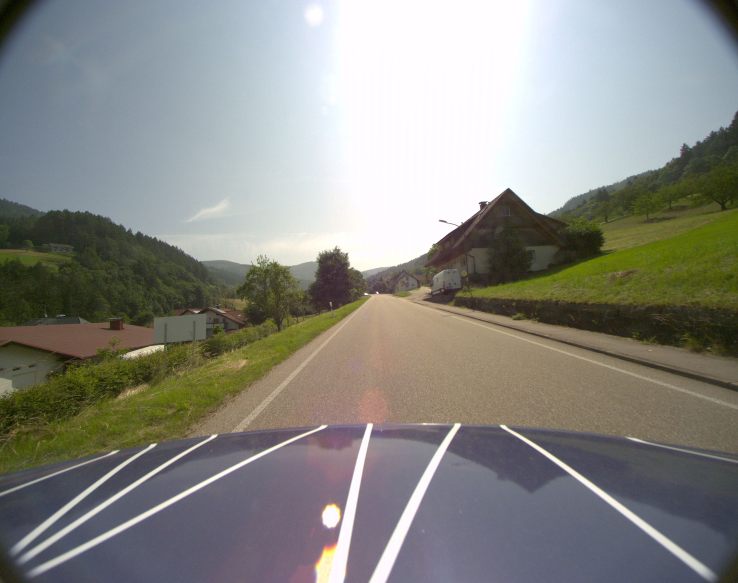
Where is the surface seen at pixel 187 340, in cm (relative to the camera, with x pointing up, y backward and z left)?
(-123, -699, 495)

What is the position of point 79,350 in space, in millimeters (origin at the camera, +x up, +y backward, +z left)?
(-5045, -23321, 26169)

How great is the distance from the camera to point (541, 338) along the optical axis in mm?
8069

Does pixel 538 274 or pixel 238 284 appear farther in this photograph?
pixel 538 274

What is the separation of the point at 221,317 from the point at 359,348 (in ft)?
178

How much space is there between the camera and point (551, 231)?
30.4 m

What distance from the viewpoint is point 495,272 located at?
29.5 m

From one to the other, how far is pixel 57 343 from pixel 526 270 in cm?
4672

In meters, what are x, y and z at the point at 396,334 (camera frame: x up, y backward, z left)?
(-1.60, -10.47, -1.06)

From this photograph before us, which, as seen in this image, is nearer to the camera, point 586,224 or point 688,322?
point 688,322

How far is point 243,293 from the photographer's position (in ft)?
82.6

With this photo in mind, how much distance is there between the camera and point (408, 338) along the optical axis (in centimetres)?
954

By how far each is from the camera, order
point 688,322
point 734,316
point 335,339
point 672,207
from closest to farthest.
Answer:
point 734,316 → point 688,322 → point 335,339 → point 672,207

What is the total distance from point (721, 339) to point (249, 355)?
10960 mm

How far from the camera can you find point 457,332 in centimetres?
1016

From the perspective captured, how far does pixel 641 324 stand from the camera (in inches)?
253

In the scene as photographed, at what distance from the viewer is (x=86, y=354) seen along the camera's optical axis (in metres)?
22.7

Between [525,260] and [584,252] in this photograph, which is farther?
[584,252]

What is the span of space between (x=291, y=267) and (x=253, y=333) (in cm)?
1030

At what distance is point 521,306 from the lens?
11.9m

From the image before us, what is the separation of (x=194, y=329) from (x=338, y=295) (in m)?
35.9

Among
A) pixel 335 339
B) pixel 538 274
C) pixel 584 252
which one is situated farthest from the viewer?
pixel 584 252

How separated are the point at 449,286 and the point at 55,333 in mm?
41563
